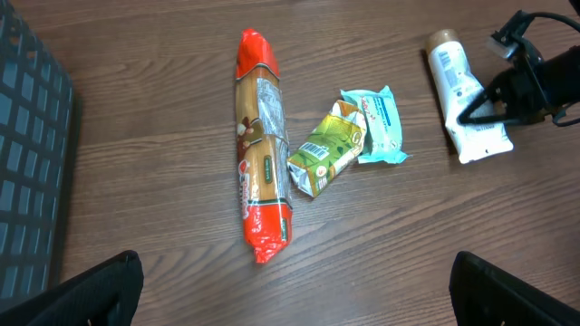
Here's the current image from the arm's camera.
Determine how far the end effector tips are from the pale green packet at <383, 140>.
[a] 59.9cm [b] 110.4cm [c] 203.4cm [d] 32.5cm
d
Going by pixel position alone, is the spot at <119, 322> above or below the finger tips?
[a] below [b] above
a
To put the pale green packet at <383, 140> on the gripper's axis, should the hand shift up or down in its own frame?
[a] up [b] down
b
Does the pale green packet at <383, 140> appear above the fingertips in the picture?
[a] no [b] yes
b
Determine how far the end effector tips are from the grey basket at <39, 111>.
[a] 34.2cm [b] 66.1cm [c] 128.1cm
a
